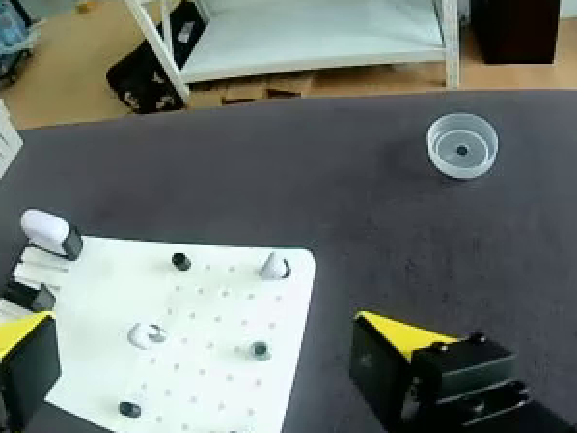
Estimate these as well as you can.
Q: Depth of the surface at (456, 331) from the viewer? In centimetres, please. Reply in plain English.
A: It's 24.1 centimetres away.
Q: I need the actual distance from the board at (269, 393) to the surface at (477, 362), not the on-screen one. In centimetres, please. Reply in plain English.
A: Estimated: 19.3 centimetres.
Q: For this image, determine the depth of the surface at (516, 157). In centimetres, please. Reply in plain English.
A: I'd say 30.1 centimetres.
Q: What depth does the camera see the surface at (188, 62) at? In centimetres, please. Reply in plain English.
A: Roughly 165.6 centimetres.
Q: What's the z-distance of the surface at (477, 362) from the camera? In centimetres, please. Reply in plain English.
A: The camera is 7.3 centimetres from the surface at (477, 362).
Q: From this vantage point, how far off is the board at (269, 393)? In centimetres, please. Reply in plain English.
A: Approximately 24.1 centimetres.
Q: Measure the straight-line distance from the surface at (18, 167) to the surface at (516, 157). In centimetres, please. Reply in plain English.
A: Somewhere around 59.3 centimetres.
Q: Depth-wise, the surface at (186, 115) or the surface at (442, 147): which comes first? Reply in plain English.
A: The surface at (442, 147), it seems.
